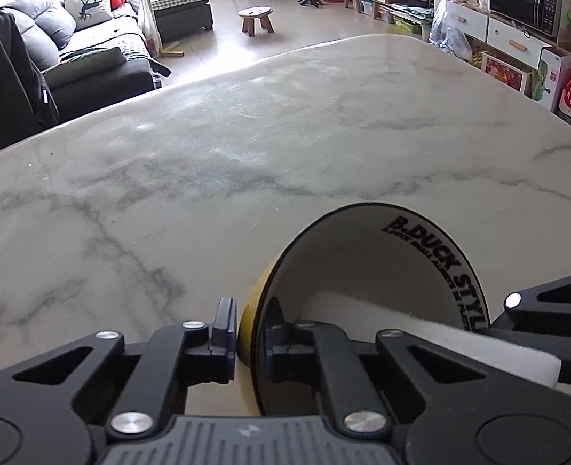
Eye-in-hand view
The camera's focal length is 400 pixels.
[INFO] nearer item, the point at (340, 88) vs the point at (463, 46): the point at (340, 88)
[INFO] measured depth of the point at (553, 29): 143.4 cm
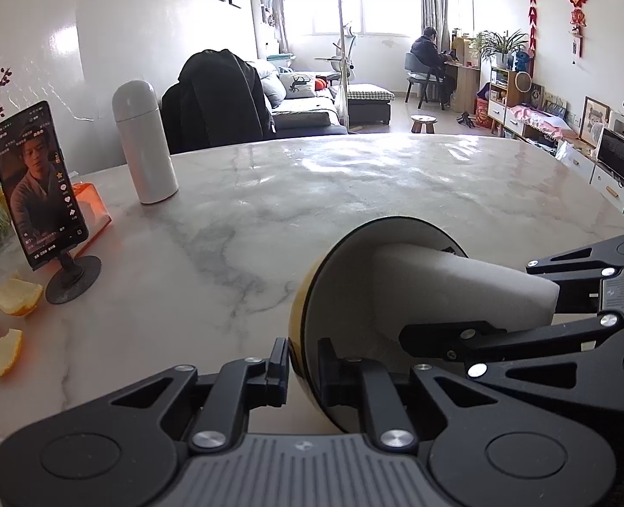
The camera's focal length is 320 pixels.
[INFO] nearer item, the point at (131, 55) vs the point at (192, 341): the point at (192, 341)
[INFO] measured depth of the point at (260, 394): 9.7 cm
